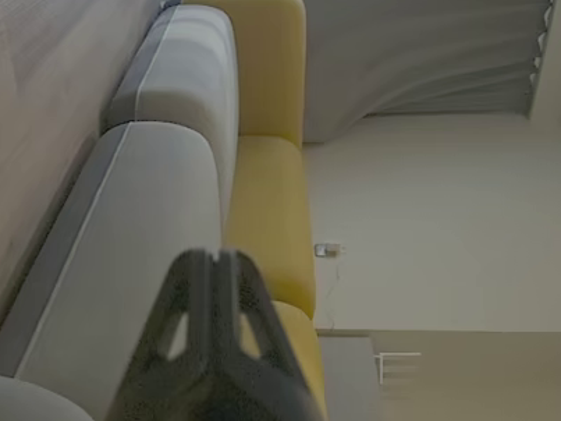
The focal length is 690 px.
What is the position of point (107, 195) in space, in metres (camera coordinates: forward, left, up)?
(1.466, 0.378, 0.031)

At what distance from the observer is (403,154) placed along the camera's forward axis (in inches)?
150.65

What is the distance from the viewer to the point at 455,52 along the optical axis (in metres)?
3.986

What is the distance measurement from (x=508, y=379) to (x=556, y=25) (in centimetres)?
225.1

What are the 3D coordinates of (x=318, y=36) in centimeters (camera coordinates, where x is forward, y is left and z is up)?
(370.8, -19.7, 94.2)

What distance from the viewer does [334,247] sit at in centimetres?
298.5

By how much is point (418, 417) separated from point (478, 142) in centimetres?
194.9

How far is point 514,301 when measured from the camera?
2745 millimetres

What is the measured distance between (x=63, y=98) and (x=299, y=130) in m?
1.746

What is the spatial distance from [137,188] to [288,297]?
0.851 metres

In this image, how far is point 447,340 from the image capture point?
8.464ft

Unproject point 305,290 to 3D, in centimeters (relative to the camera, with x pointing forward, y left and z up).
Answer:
(225.8, -7.6, -26.2)

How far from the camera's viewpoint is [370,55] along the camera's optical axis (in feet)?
12.623

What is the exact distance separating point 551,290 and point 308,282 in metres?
1.132

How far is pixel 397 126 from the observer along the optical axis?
13.565 ft

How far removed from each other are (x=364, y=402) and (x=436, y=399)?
0.526 metres

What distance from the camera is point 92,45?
186.4 centimetres

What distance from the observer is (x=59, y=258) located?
1.280 meters
